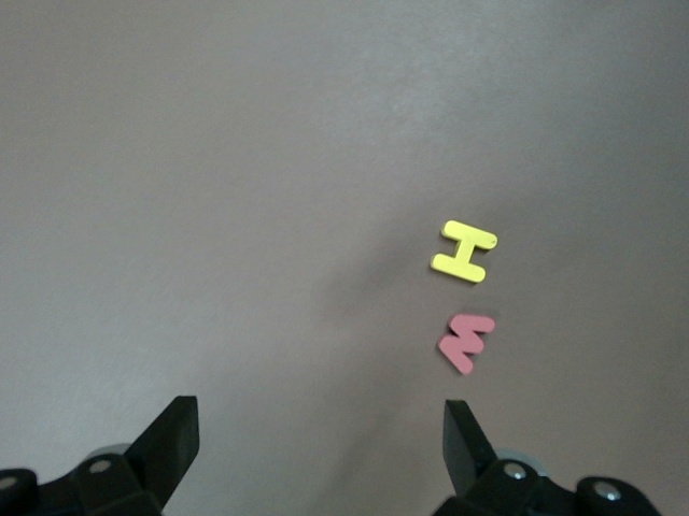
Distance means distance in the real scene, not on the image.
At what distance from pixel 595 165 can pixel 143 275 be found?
27.5 cm

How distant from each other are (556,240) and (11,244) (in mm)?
323

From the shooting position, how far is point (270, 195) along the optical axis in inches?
9.63

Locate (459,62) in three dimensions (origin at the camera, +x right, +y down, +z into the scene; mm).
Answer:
(64, -116, 240)

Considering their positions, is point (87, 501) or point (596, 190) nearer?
point (87, 501)

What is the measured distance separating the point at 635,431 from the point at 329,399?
18.7 cm

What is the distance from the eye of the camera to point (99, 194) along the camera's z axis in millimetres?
244

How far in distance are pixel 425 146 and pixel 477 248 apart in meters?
0.07

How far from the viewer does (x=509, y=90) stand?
0.24 meters

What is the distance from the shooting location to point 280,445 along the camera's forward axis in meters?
0.25

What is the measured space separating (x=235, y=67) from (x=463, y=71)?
0.434 feet

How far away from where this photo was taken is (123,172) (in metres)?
0.24

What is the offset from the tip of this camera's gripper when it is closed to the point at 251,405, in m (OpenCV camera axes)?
(-0.048, 0.025, 0.088)

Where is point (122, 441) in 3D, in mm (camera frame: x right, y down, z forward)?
(-138, 110, 253)

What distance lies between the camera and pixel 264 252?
247 millimetres

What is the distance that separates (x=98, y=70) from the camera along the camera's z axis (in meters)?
0.24

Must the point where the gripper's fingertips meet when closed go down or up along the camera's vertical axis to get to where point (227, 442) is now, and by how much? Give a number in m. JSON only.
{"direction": "down", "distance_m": 0.048}

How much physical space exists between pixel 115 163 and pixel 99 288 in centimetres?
7.5

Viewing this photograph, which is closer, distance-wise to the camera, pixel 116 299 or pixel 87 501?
pixel 87 501

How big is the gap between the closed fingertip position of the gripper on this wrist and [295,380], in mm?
90

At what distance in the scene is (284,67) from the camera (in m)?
0.24

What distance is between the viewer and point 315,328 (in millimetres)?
249

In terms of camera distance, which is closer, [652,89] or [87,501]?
[87,501]

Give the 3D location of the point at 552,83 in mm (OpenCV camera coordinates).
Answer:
(119, -104, 241)

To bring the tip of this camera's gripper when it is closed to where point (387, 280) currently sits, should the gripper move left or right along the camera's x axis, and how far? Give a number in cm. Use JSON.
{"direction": "right", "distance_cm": 3.3}
